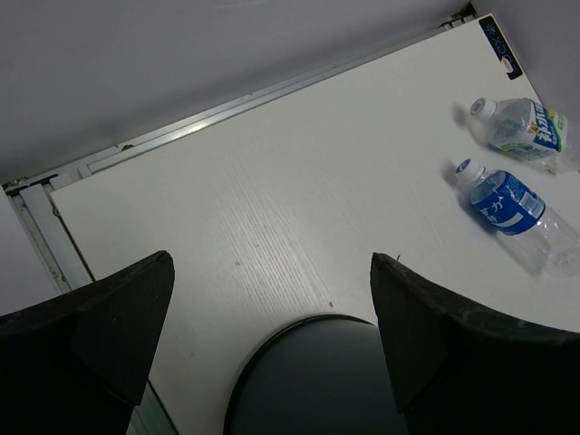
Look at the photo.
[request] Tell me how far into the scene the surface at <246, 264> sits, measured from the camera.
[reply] about 39.8 cm
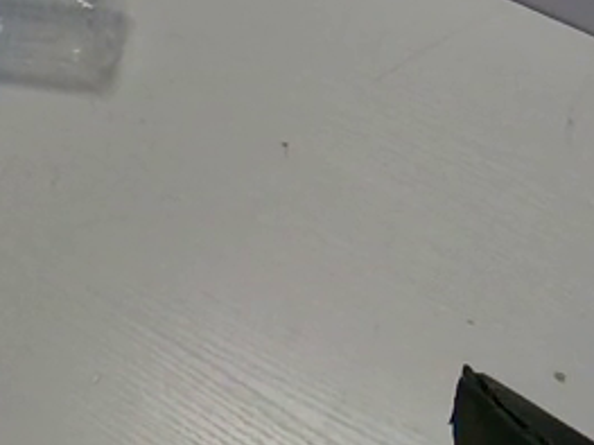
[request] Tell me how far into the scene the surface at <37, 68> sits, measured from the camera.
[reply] about 56.7 cm
